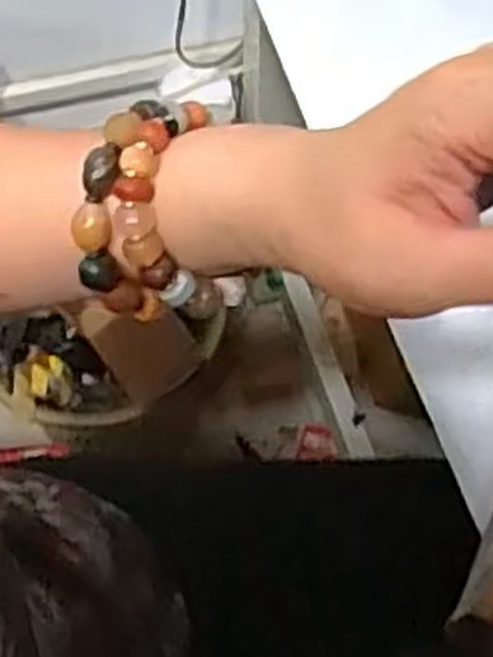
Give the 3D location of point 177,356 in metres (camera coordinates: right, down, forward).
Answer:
(-0.079, 0.029, 1.152)

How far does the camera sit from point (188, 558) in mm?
697

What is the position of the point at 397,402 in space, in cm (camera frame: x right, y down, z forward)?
(18.1, 8.5, 123.4)

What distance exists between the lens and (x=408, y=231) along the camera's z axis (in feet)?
0.803

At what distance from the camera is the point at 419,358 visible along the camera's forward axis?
49.2 cm

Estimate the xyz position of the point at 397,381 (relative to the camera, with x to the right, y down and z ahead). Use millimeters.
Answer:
(181, 60, 1232)

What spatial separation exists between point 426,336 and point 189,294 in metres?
0.193

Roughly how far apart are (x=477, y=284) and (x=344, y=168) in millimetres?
50

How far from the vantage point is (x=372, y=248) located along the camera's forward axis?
253 millimetres

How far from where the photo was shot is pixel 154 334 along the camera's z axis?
1.142 m

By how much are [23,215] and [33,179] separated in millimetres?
13

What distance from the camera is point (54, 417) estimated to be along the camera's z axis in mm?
960

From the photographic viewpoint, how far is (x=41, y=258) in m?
0.358

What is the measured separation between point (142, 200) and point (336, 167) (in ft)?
0.243

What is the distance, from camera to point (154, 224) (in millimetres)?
317

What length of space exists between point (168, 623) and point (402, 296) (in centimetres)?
37.4

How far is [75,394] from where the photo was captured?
3.217ft
